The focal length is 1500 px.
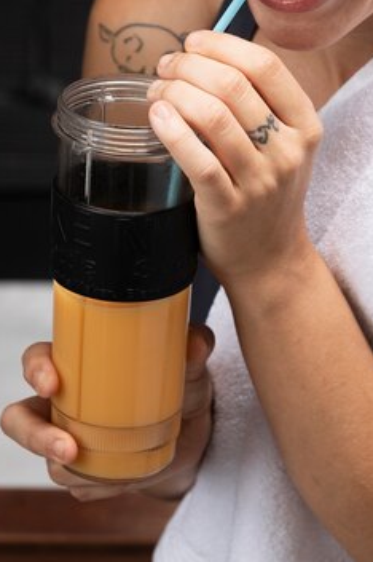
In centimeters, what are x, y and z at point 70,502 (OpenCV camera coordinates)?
(-12, 24, 164)

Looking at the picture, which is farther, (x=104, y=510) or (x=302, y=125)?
(x=104, y=510)

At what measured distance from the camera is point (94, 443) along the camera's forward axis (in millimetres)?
1013

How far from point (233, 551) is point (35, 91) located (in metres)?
1.30

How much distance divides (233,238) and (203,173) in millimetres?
73

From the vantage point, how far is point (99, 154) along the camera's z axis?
35.3 inches

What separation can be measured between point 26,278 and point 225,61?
174 centimetres

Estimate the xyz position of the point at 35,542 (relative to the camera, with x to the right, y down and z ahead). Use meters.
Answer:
(-0.16, 0.27, 1.60)

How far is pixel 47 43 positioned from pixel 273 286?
1443 mm

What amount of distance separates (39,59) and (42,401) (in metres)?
1.26

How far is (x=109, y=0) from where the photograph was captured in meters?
1.36

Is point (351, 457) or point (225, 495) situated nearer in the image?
point (351, 457)

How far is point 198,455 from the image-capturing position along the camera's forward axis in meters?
1.21

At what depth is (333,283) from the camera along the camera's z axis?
98 cm

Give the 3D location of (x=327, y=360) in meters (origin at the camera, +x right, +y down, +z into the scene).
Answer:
(0.09, 0.05, 0.97)

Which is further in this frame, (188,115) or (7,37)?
(7,37)

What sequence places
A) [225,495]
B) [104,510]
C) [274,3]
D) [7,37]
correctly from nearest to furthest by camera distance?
[274,3]
[225,495]
[104,510]
[7,37]

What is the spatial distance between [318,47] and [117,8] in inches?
15.3

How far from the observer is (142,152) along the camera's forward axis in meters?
0.88

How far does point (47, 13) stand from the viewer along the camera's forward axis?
7.49 ft

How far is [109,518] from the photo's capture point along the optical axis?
161 cm

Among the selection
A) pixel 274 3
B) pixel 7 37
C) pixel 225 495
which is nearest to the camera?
pixel 274 3

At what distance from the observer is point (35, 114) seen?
2360 mm
